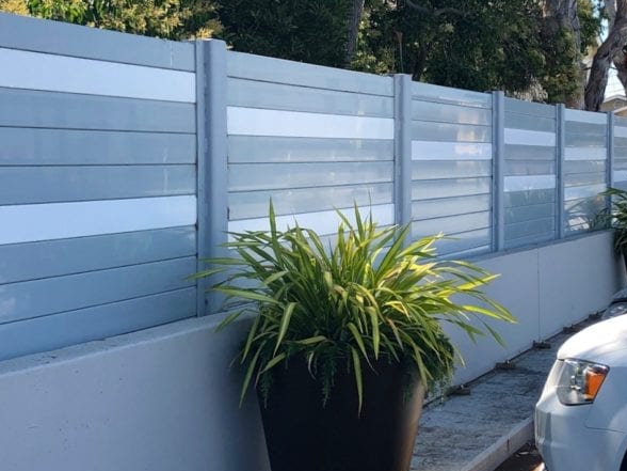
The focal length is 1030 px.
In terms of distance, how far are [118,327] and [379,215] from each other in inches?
106

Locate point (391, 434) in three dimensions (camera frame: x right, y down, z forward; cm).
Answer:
(37, 94, 495)

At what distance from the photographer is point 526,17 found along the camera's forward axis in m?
16.7

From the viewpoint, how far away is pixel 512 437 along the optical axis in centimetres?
666

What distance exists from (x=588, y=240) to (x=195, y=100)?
7.39 m

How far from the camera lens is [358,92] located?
6.80 metres

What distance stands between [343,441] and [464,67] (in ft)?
37.6

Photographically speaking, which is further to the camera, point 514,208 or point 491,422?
point 514,208

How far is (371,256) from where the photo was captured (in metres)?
5.35

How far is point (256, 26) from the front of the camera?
484 inches

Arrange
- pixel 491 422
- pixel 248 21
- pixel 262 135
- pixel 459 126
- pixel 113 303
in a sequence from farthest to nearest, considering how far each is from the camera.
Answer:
pixel 248 21 > pixel 459 126 > pixel 491 422 > pixel 262 135 > pixel 113 303

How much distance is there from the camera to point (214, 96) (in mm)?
5296

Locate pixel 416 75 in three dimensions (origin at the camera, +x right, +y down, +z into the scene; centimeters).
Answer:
(164, -256, 1634)

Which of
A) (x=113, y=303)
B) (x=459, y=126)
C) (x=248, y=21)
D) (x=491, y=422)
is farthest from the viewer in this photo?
(x=248, y=21)

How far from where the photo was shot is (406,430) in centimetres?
503

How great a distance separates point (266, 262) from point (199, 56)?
1.17 metres

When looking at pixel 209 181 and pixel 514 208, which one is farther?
pixel 514 208

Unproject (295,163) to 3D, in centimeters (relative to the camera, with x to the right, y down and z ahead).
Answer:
(-10, -42, 610)

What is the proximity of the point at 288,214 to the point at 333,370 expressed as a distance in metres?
1.47

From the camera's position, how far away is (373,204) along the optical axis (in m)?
7.05

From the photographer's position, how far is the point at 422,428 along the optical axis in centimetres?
684

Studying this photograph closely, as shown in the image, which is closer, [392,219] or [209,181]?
[209,181]

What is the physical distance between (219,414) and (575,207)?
7.42 meters
